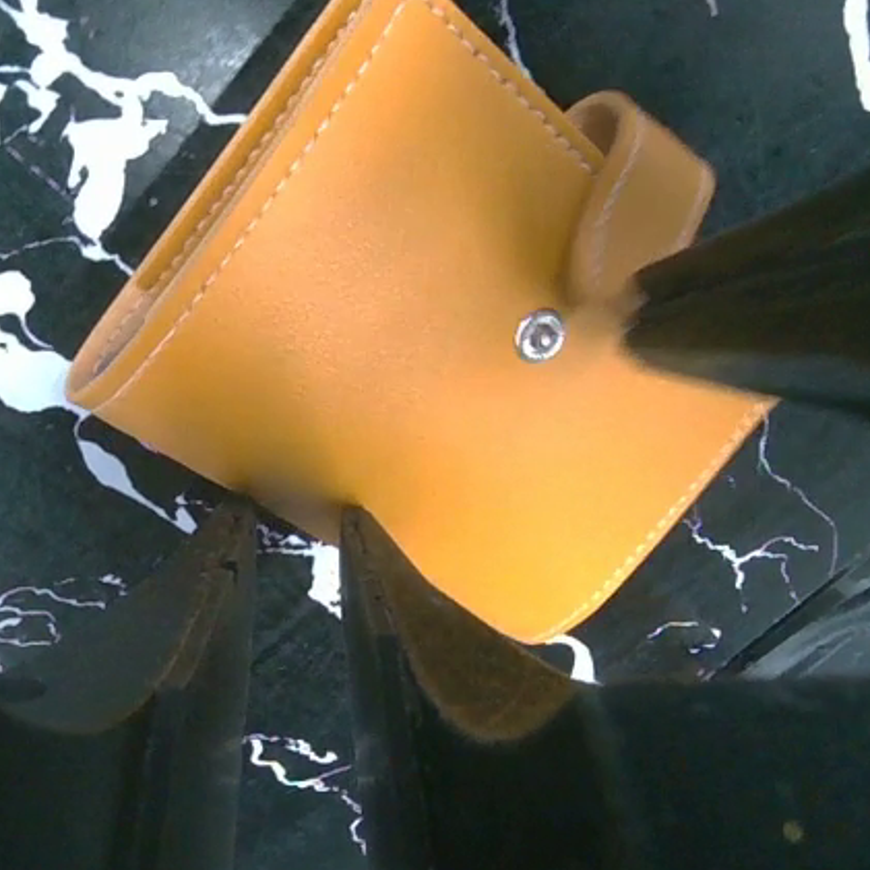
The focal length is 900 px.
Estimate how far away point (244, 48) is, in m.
0.122
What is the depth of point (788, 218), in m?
0.092
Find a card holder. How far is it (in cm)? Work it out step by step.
Pixel: (416, 232)
Edges: (326, 538), (598, 94)
Size in pixels = √((598 - 326)² + (538 - 94)²) = 521 px
Physical size ≈ 8.0 cm
Distance = focal length × physical size / size in pixels = 900 × 8.0 / 521 = 13.8 cm
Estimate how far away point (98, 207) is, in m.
0.126
